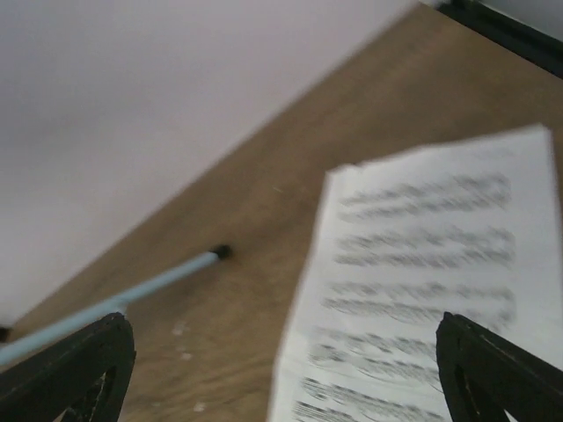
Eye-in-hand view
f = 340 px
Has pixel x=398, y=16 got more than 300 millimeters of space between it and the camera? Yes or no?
yes
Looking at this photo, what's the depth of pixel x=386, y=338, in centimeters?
28.1 centimeters
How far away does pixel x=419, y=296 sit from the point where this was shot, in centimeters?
28.2 centimeters
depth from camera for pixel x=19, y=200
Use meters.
0.609 meters
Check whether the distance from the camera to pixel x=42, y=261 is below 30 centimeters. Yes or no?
no
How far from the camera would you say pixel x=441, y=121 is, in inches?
14.1 inches
